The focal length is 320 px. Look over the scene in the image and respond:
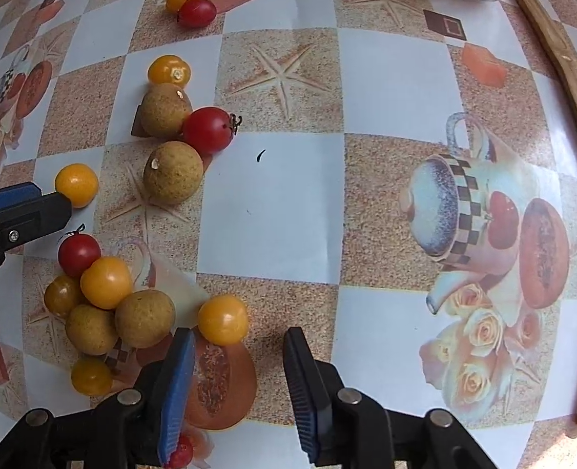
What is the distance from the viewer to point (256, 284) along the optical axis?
0.436ft

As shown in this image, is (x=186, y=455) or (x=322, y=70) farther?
(x=322, y=70)

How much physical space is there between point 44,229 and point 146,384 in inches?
3.64

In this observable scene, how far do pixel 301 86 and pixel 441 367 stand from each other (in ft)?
0.47

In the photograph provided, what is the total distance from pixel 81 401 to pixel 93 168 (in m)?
0.14

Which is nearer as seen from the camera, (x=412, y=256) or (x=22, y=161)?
(x=412, y=256)

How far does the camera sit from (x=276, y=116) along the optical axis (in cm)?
14.1

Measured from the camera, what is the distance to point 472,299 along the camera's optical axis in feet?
0.40

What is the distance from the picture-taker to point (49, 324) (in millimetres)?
141

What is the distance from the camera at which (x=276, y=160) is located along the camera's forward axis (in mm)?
138

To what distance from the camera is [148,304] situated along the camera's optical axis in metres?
0.12

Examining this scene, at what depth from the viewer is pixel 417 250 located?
0.13m

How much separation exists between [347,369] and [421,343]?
0.114 ft

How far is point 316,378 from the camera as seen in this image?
78 millimetres

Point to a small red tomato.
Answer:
(179, 456)

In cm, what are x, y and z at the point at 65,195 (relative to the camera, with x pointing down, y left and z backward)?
(-2.2, 11.0, -12.8)

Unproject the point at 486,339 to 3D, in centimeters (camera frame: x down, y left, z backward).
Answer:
(4.5, -9.4, -11.9)

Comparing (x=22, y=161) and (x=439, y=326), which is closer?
(x=439, y=326)
